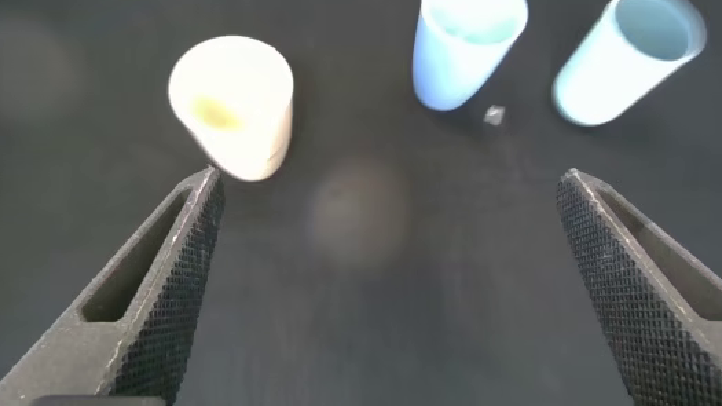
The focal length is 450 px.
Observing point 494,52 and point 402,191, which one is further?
point 402,191

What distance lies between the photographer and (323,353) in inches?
13.21

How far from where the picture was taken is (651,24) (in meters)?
0.357

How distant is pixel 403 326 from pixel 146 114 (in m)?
0.289

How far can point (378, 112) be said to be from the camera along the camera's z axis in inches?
16.08

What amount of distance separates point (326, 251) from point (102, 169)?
20.4cm

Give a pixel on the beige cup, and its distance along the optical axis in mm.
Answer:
(233,105), 347 mm

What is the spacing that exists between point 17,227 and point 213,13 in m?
0.260

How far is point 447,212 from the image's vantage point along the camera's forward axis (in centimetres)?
38.1

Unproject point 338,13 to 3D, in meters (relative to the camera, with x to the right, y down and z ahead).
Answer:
(-0.022, -0.189, 0.442)

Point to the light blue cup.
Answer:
(469,36)

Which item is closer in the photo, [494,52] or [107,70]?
[494,52]

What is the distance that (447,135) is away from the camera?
15.94 inches

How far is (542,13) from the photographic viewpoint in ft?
1.509

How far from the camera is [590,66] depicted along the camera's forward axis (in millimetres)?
367

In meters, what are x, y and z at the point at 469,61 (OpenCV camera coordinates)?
(0.080, -0.105, 0.331)

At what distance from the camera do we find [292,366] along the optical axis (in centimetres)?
33.0

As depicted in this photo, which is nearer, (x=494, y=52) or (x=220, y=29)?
(x=494, y=52)

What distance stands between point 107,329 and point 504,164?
0.371 meters
